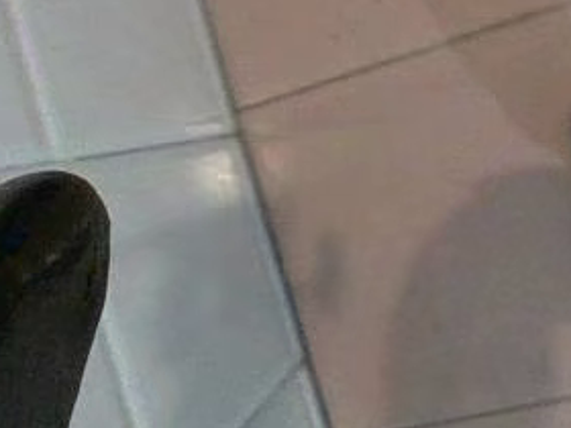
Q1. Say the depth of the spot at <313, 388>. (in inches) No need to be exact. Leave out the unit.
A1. 25

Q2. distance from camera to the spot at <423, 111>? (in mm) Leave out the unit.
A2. 625

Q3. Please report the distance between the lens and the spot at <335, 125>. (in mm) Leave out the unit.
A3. 646

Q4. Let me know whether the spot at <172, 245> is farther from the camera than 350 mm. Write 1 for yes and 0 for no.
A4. 1

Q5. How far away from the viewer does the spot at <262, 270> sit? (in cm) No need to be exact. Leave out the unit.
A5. 61

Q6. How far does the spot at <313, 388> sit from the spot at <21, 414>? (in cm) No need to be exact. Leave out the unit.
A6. 58

